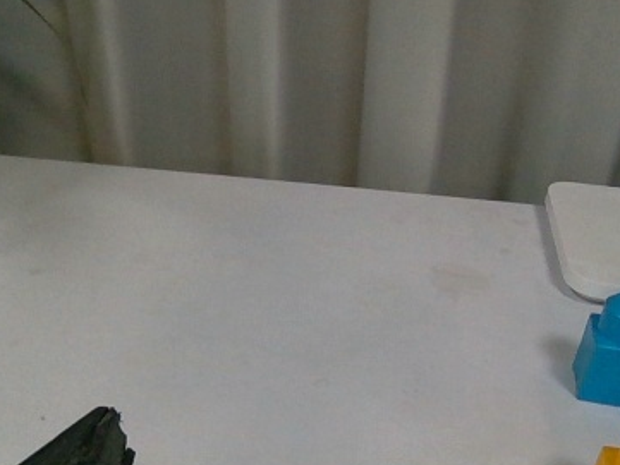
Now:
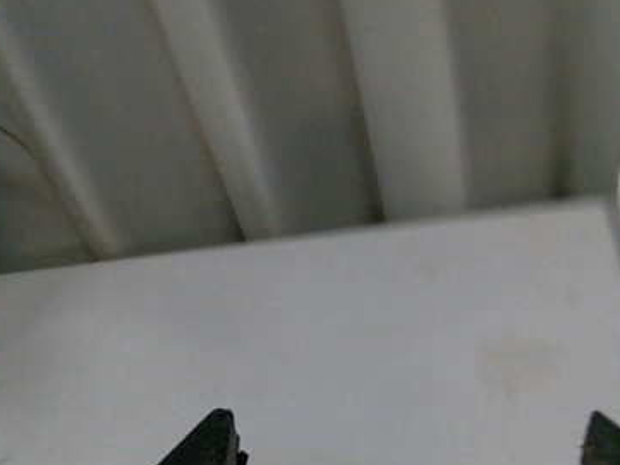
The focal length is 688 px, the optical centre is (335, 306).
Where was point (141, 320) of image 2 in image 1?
[157, 208]
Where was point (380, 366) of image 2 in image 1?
[355, 266]
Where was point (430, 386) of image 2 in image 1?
[392, 283]
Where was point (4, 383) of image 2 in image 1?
[34, 225]
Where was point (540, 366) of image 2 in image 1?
[476, 284]
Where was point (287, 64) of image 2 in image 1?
[319, 42]
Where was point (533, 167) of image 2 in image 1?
[486, 170]
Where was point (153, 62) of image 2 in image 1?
[213, 12]
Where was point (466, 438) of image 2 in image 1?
[417, 314]
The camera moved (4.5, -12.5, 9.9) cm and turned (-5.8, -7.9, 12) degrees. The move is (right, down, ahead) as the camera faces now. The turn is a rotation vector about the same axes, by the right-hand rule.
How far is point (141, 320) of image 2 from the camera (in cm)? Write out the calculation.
Same point in image 1: (157, 208)
Lens distortion: small
Without the rotation = (157, 208) rotated by (5.8, 7.9, -12) degrees = (229, 169)
Disparity in y = 169 - 320 = -151 px
Pixels from centre = 169 - 306 = -137 px
Depth = (focal length * move down - pixels from centre * move ahead) / disparity = (688 * (-12.5) - (-137) * 9.9) / (-151) = (-8600 - (-1356.3)) / (-151) = -7243.7 / (-151) = 48.0 cm
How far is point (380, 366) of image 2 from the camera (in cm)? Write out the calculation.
Same point in image 1: (355, 266)
Lens distortion: small
Without the rotation = (355, 266) rotated by (5.8, 7.9, -12) degrees = (435, 181)
Disparity in y = 181 - 366 = -185 px
Pixels from centre = 181 - 306 = -125 px
Depth = (focal length * move down - pixels from centre * move ahead) / disparity = (688 * (-12.5) - (-125) * 9.9) / (-185) = (-8600 - (-1237.5)) / (-185) = -7362.5 / (-185) = 39.8 cm
